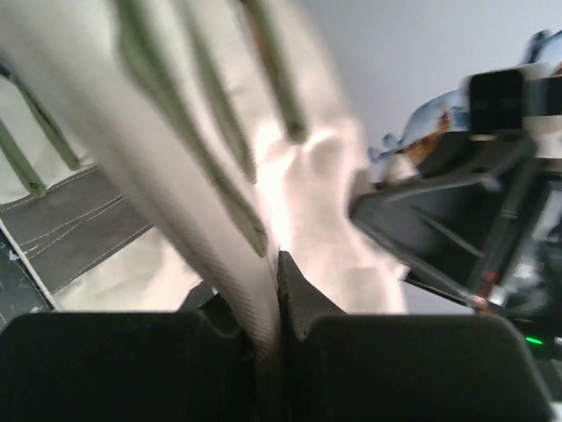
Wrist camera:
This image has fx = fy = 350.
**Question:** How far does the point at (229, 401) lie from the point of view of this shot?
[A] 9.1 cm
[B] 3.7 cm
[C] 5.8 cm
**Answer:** C

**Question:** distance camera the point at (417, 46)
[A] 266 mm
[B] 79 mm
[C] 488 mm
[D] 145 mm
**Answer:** C

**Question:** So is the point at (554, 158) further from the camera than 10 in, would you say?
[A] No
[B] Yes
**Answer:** A

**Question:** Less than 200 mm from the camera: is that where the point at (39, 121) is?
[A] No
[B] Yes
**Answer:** A

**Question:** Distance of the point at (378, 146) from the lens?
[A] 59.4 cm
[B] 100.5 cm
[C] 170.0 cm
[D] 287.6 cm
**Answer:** A

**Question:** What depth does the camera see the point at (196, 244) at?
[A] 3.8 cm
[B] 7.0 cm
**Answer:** B

